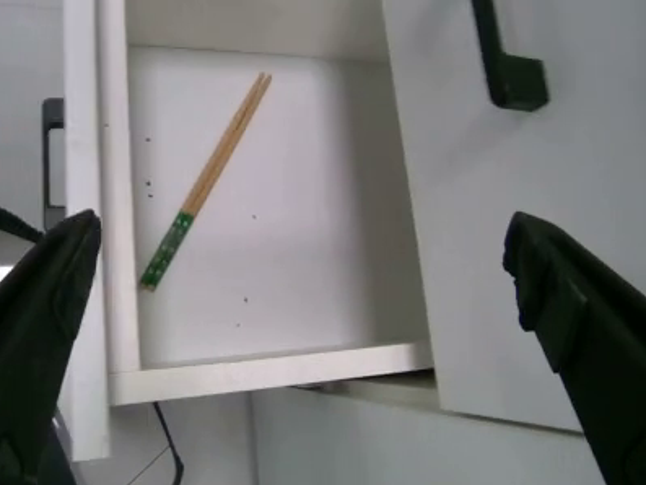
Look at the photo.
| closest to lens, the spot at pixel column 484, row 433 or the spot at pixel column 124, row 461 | the spot at pixel column 484, row 433 |
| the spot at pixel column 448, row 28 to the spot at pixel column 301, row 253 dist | 24.8 centimeters |
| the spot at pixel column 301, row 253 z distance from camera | 48.5 centimeters |
